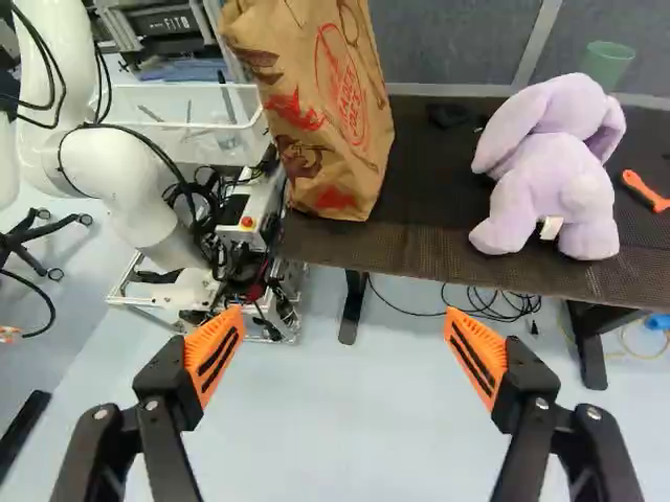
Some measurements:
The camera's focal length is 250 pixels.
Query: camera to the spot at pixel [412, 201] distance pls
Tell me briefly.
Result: 0.521 m.
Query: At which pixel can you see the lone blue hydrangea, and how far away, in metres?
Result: This photo doesn't show any lone blue hydrangea.
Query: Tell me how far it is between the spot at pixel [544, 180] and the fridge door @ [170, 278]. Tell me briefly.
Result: I'd need a view that shows the fridge door, and this one doesn't.
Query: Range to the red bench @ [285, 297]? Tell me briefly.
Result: I can't answer that: there isn't a red bench in the photo.
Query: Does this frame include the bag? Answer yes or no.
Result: yes
